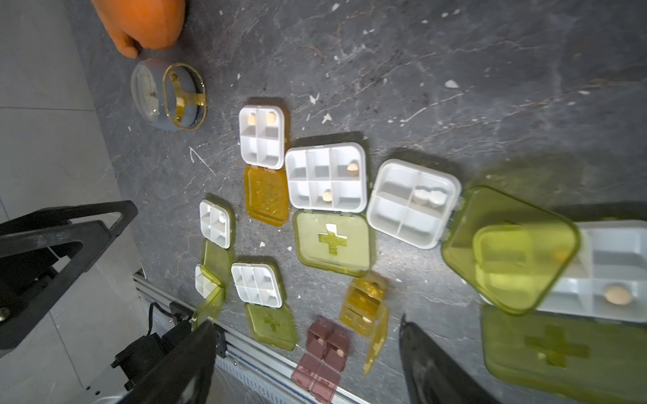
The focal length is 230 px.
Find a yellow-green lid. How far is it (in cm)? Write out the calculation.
Pixel: (511, 246)
Endpoints: (485, 296), (530, 204)
Span in the image = √((530 − 485)² + (296 − 204)²) = 102 px
Real span ≈ 7.7 cm
Distance = focal length × real span / span in the image = 230 × 7.7 / 102 = 17.4 cm
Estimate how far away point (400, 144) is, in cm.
21.5
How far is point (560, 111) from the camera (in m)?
0.158
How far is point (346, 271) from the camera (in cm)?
27.4
